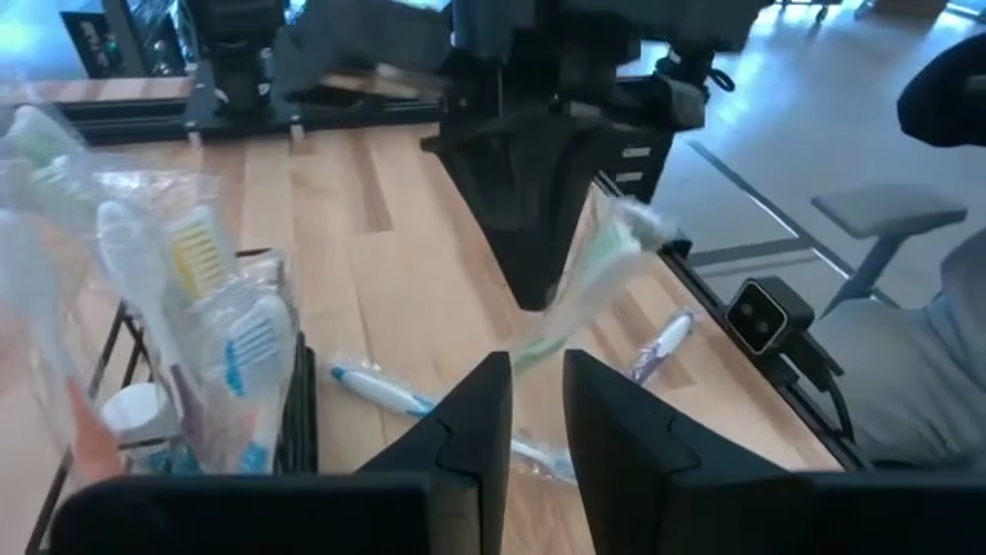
**Please report the left/right offset of the toothbrush at (28, 284) from the gripper. Tell me briefly.**
Close to 0.15 meters left.

**Suppose you drive the end effector forward by 0.08 meters. Would you still come up short of the toothbrush at (28, 284)? True or false?**
false

